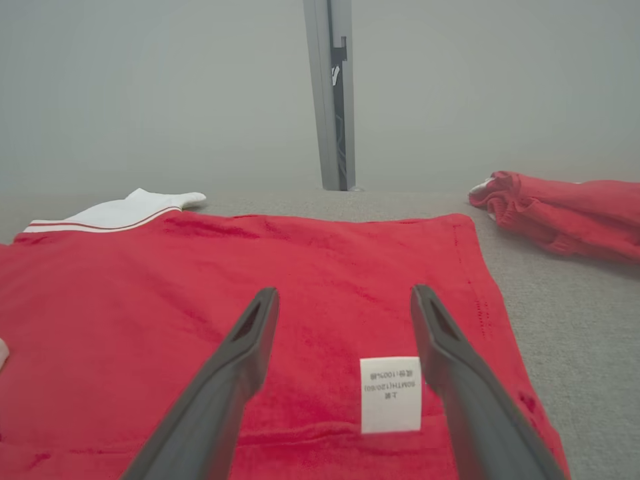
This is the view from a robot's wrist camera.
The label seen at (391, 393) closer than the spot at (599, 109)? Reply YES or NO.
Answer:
YES.
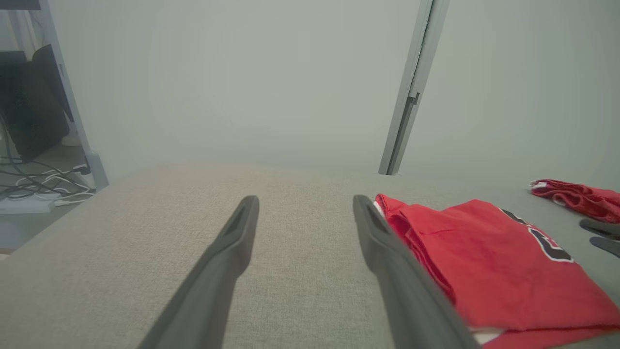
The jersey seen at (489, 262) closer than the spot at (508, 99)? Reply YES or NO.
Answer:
YES.
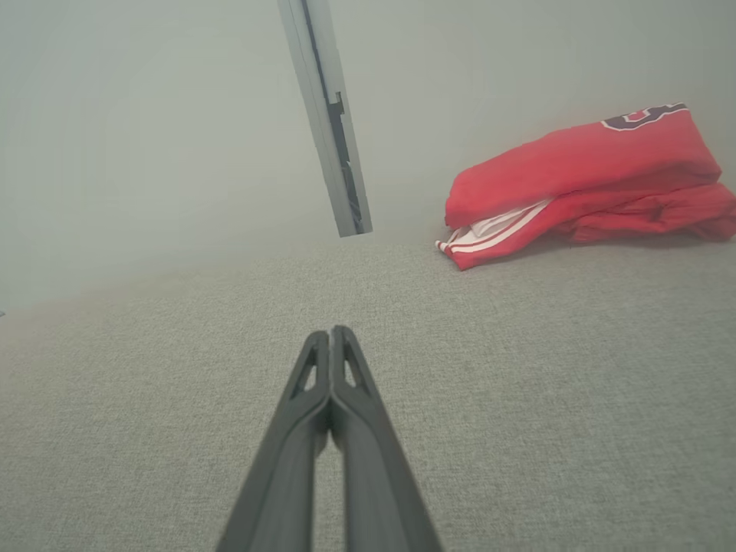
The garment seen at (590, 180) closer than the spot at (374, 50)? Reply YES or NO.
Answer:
YES.
